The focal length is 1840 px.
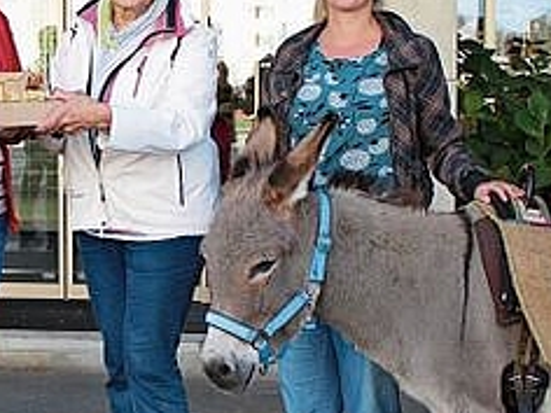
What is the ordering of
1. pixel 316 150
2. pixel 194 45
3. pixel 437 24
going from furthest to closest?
pixel 437 24 → pixel 194 45 → pixel 316 150

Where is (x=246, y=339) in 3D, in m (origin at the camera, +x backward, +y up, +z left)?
(-4.81, -0.35, 0.08)

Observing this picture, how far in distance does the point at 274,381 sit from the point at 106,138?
4171mm

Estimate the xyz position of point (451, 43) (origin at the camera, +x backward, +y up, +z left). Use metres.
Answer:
(-10.35, 0.90, -0.97)

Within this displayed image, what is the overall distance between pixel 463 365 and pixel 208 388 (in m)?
4.31

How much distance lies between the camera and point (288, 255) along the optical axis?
4.93m

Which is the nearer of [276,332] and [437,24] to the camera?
[276,332]

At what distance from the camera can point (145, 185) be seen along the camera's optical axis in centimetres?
564

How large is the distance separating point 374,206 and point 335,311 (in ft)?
1.07

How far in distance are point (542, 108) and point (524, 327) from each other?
5.33m

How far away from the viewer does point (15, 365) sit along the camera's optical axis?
32.2 ft

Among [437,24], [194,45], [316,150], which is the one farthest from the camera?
[437,24]

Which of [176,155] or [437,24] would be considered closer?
[176,155]

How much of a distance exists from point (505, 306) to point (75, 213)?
142cm

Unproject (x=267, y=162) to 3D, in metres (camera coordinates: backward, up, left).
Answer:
(-4.97, 0.12, 0.02)

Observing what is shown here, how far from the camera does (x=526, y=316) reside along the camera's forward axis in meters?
5.11

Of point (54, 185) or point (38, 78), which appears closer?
point (38, 78)

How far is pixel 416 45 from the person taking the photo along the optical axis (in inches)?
218

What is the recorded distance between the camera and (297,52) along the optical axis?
5.62 m

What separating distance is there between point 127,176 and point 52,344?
14.3 ft

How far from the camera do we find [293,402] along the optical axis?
18.7 ft

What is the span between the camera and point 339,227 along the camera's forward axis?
16.8 feet

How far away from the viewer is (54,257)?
11.8 metres
